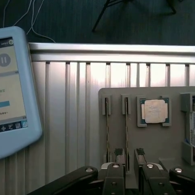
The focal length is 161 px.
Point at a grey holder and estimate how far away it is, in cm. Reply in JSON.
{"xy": [174, 142], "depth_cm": 31.2}
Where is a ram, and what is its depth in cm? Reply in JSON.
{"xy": [126, 130], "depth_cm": 29.1}
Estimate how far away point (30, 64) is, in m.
0.29
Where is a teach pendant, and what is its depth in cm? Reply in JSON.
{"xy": [5, 93], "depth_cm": 28.3}
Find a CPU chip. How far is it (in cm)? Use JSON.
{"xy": [153, 111], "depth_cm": 29.8}
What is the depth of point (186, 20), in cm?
114.8
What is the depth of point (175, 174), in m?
0.10
